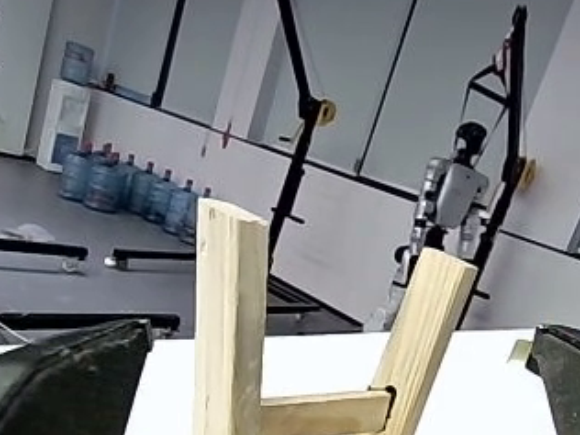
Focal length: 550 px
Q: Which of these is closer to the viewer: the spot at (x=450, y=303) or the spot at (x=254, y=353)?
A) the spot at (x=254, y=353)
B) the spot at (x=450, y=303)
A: A)
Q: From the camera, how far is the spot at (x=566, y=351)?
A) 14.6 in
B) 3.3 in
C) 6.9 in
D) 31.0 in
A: B)
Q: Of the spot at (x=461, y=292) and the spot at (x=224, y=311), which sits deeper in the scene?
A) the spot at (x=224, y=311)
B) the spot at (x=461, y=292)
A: B)
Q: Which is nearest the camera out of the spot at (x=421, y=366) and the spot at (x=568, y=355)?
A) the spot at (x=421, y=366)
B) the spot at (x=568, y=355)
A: B)
